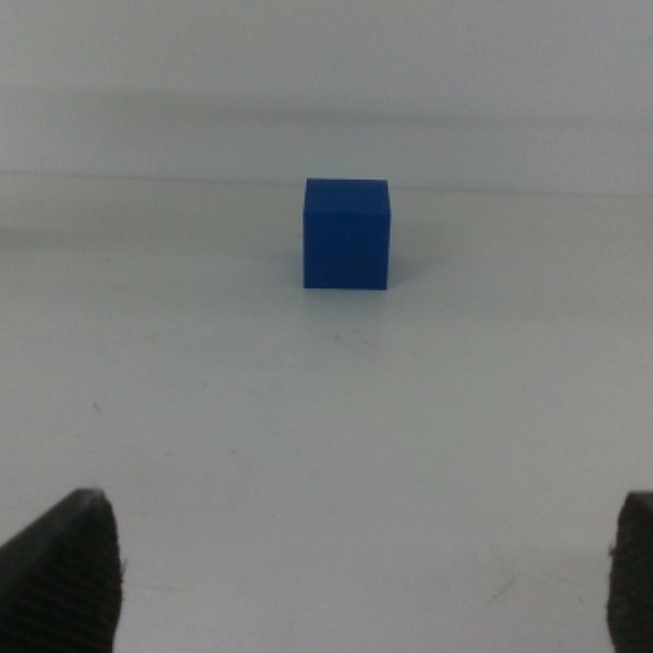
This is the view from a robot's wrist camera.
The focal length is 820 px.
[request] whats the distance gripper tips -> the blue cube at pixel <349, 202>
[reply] 374 millimetres
